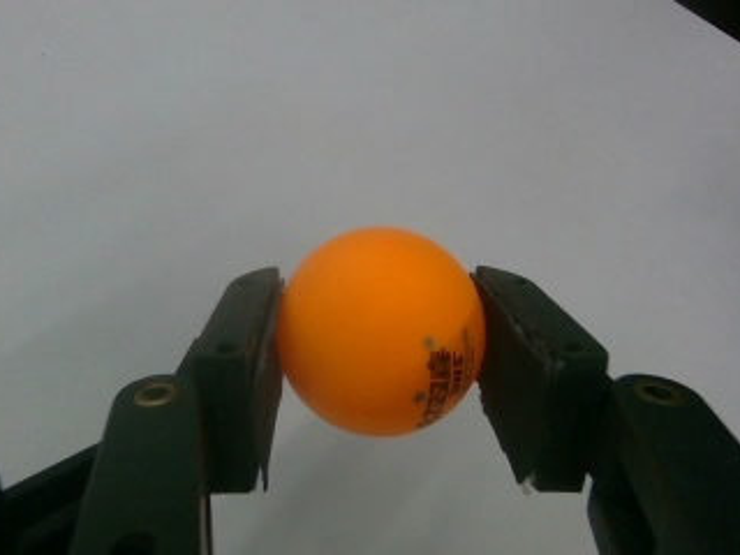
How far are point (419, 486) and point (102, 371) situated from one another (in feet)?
0.359

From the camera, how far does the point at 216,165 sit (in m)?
0.207

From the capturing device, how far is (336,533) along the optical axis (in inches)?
5.96

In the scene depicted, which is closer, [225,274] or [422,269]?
[422,269]

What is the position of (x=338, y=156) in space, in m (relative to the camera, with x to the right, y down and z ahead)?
(-0.015, -0.055, 0.228)

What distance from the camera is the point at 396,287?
71mm

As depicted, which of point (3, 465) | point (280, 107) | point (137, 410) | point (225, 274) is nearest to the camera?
point (137, 410)

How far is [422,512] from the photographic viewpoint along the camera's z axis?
16.1 centimetres

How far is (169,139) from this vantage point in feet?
0.682

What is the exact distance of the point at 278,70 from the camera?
24.7cm

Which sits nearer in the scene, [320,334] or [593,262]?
[320,334]

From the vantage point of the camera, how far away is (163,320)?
16.9cm

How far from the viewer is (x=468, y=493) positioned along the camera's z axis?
0.552 ft

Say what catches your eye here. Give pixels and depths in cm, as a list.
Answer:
- orange ping-pong ball (378, 331): 7.0 cm

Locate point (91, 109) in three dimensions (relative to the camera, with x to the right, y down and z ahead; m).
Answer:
(-0.120, -0.072, 0.205)

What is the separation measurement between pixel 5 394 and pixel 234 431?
0.118 m

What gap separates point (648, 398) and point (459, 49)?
0.885 feet

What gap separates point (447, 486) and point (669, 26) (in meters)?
0.367
